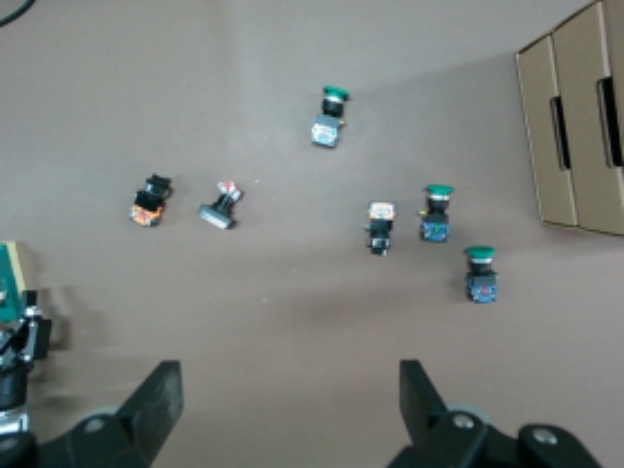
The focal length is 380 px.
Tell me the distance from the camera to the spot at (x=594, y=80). About 0.386 m from the camera.
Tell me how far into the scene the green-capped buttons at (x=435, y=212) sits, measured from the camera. It's roughly 0.537 m from the lens.
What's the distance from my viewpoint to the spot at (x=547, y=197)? Roughly 0.518 m.
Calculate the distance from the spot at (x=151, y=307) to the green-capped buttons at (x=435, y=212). That's roughly 0.460 m.
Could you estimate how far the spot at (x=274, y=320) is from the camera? Roughly 0.588 m from the viewpoint.
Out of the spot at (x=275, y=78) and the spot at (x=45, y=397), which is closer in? the spot at (x=275, y=78)
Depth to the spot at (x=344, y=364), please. It's about 0.592 m away.
